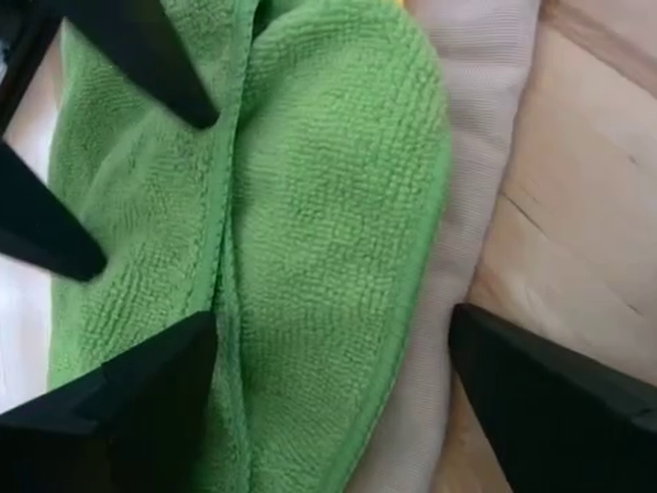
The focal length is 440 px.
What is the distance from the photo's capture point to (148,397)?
0.213ft

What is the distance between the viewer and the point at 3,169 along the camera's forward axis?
133 mm

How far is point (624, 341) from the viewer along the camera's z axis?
100 mm

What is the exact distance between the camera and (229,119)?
12.7cm

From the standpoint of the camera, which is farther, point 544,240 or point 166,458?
point 544,240

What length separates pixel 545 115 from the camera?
121 millimetres

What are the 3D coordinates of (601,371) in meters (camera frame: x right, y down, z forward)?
(0.044, 0.020, 0.073)

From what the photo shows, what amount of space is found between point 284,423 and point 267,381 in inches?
0.45

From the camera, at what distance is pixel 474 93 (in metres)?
0.12

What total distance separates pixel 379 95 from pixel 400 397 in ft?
0.25

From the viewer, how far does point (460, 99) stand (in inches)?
4.86

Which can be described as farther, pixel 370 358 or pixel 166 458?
pixel 370 358

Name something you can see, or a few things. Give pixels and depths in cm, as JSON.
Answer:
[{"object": "green towel", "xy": [325, 206], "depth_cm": 11.4}, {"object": "cream cloth", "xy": [477, 137], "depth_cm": 12.1}]

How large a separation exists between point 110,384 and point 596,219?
10.9 centimetres

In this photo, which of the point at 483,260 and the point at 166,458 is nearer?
the point at 166,458

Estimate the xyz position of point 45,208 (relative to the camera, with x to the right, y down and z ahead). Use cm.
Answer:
(-8.7, -1.2, 13.1)

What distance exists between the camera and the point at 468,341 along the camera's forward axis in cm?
10.2

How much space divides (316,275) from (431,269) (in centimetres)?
3.0
